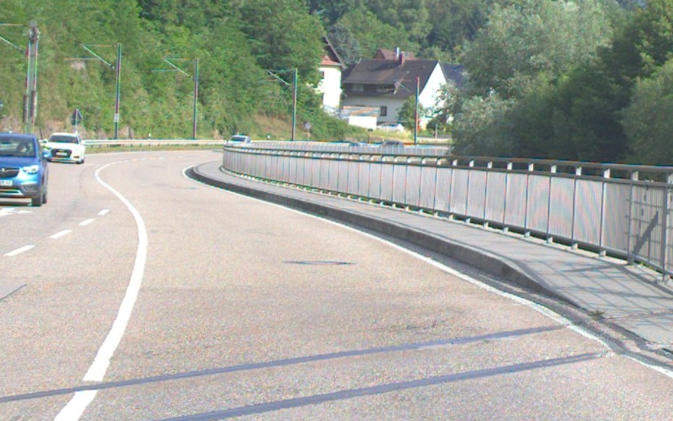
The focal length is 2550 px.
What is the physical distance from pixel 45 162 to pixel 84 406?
41.9m

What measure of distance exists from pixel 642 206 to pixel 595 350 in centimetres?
1242

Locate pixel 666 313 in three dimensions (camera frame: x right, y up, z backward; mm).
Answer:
(3001, -926, -23118)

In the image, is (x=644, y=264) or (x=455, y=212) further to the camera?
(x=455, y=212)

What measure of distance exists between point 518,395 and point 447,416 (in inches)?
54.1

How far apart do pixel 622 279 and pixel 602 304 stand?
11.6 ft

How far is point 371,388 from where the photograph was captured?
1607 centimetres

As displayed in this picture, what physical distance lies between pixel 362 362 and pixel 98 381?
220 cm

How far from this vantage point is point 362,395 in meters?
15.9

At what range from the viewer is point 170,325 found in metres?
20.7

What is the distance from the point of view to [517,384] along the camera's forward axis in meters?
16.3

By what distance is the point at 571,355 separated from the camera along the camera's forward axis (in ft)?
61.7

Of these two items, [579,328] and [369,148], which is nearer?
[579,328]

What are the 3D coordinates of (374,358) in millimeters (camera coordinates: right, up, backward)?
(272, -1035, -17955)

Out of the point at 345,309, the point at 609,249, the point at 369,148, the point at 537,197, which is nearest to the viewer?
the point at 345,309

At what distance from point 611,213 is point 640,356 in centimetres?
1483

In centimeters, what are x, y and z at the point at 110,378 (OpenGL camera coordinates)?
(-144, -106, -1629)

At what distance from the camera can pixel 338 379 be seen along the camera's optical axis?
16526 millimetres

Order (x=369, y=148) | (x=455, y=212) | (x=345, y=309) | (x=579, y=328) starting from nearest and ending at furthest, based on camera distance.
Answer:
(x=579, y=328)
(x=345, y=309)
(x=455, y=212)
(x=369, y=148)

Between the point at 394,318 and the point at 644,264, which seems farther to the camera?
the point at 644,264

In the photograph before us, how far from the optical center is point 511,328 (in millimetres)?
21055

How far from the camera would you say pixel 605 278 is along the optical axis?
89.7 ft

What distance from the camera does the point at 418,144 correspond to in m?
56.9
